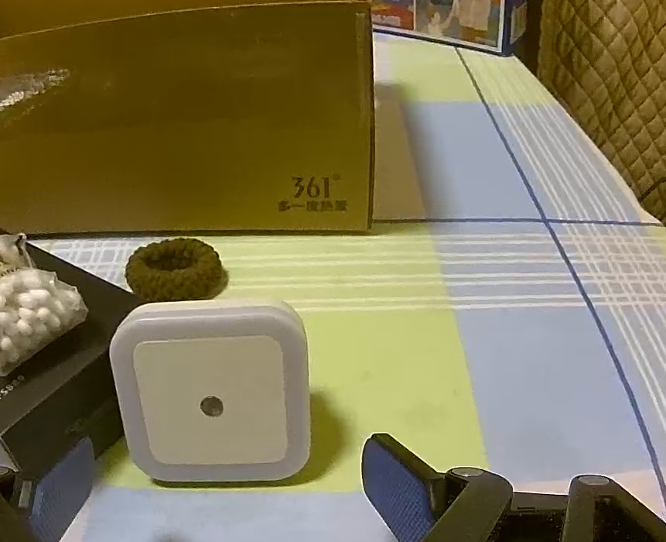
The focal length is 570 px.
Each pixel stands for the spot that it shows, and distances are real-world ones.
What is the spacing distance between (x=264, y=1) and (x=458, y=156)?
0.628ft

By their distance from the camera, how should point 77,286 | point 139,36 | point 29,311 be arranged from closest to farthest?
point 29,311
point 77,286
point 139,36

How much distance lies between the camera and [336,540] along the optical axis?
7.03 inches

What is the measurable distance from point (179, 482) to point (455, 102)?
372 millimetres

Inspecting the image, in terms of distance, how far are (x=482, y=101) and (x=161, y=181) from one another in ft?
0.948

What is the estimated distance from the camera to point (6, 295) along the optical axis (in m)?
0.171

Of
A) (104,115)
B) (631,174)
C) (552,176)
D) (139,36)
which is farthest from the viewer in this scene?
(631,174)

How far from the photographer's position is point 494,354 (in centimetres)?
24.6

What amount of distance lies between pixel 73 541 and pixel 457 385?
0.160 meters

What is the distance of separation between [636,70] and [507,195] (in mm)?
466

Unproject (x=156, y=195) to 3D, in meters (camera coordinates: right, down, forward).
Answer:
(-0.093, -0.041, 0.297)

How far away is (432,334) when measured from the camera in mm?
257

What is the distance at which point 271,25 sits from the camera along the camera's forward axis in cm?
24.0

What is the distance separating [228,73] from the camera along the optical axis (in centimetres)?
25.4

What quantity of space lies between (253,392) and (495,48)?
1.642ft

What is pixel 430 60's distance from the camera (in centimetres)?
54.1

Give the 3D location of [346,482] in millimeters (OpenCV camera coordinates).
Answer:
(7, 74, 197)

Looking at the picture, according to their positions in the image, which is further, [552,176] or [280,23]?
[552,176]

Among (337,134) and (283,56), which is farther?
(337,134)

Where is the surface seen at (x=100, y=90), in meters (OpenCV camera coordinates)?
(-0.109, -0.089, 0.256)

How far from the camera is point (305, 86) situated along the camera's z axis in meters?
0.260

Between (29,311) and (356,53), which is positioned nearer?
(29,311)

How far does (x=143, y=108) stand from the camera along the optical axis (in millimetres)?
263
